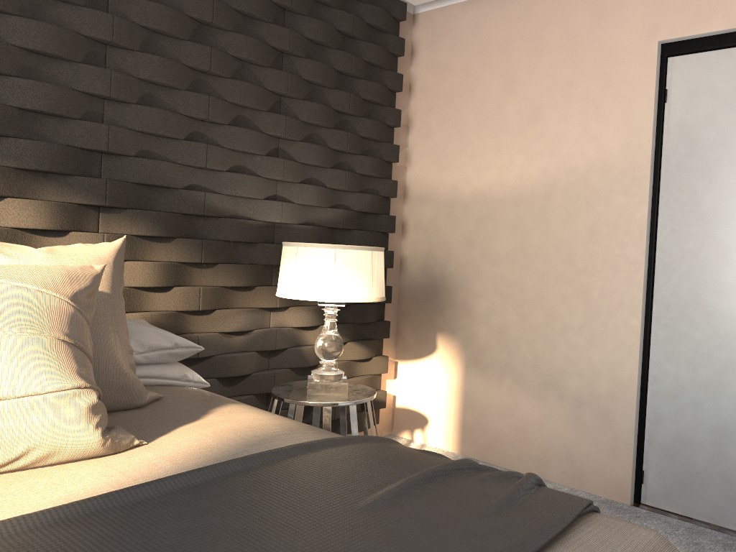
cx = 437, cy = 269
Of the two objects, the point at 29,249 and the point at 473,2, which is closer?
the point at 29,249

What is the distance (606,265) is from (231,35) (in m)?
1.95

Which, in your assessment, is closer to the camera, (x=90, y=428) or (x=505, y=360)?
(x=90, y=428)

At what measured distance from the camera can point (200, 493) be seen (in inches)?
44.0

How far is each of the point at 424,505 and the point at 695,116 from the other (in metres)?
2.28

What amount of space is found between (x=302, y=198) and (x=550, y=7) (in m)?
1.56

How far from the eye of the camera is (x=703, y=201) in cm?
274

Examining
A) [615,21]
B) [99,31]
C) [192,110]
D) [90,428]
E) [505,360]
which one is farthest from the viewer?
[505,360]

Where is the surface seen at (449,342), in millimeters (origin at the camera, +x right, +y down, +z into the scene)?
(67, 406, 3527)

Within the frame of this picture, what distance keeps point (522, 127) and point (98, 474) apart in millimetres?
2565

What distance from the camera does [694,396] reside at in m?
2.75

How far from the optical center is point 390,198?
3592mm

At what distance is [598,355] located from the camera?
9.77 ft

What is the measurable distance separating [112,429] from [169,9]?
5.83ft

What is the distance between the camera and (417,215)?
3688 mm

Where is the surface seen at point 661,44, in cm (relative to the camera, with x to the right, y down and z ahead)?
(101, -102, 286)

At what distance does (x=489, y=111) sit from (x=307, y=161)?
1.01 metres

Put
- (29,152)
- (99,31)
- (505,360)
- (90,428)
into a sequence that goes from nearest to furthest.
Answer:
(90,428) < (29,152) < (99,31) < (505,360)

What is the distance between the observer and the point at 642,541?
1.19 m

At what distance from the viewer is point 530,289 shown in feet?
10.5

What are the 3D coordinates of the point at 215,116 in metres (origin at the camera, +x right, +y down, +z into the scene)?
(-0.93, -0.64, 2.65)

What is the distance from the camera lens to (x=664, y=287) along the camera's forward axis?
2.84 meters

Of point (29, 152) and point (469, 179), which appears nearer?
point (29, 152)
